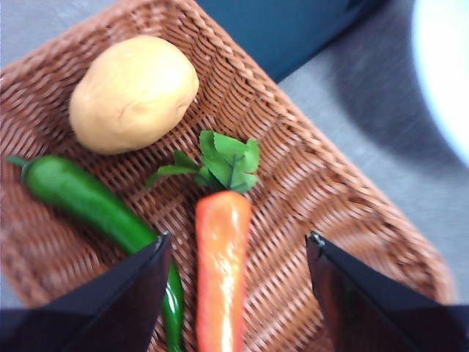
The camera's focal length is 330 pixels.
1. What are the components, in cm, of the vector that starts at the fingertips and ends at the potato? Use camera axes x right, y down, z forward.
(-6.3, -8.2, 7.6)
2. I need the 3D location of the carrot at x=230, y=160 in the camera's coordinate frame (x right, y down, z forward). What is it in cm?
(-0.7, -1.1, 22.8)
